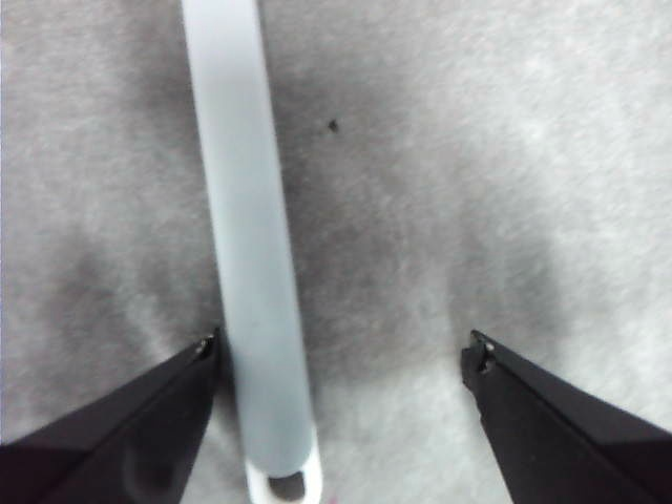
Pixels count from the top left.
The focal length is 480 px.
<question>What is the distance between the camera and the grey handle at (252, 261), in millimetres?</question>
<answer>126</answer>
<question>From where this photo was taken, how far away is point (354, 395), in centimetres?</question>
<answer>13.6</answer>
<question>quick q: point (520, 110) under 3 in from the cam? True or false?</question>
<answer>False.</answer>
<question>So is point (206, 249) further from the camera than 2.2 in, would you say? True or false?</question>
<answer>True.</answer>
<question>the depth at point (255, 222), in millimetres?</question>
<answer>126</answer>
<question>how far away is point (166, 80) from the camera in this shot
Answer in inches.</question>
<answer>5.6</answer>
